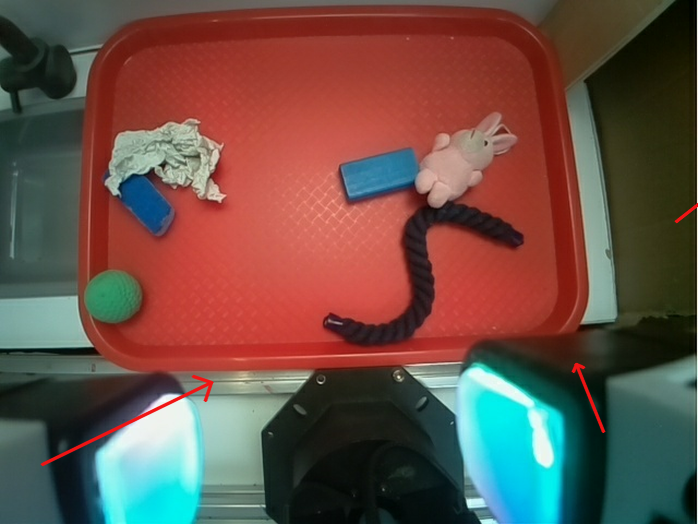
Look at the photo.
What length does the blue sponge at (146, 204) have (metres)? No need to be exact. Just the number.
0.06
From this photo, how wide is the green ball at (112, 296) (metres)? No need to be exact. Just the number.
0.05
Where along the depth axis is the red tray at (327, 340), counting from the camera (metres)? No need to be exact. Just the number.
0.31
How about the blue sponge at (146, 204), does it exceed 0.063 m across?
No.
